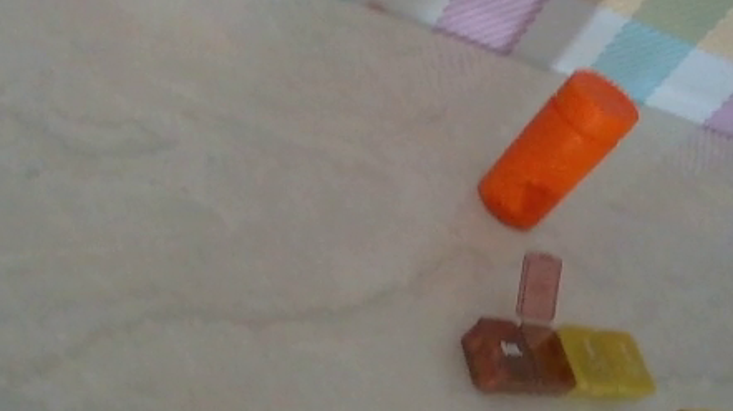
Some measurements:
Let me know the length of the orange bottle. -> 12 centimetres
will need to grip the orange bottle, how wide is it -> 5 centimetres
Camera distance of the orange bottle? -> 40 centimetres
